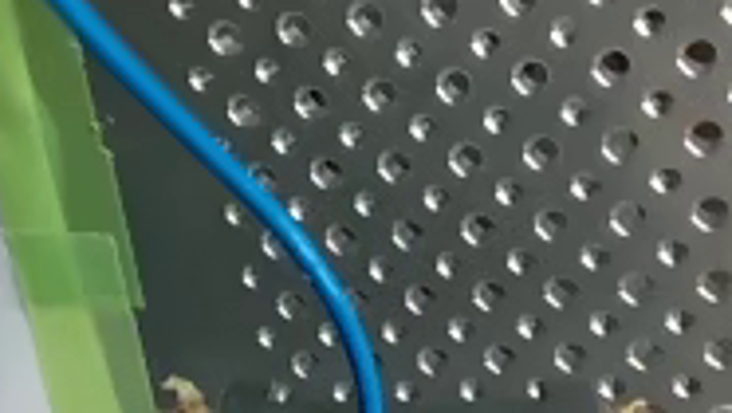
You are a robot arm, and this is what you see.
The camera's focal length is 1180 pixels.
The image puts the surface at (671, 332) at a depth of 312 mm.
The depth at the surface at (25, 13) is 335 mm.
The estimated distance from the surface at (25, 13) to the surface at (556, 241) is 159 mm.
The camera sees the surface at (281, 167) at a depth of 328 mm.
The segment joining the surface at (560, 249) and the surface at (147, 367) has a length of 139 mm.
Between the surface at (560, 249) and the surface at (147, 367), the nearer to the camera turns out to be the surface at (560, 249).
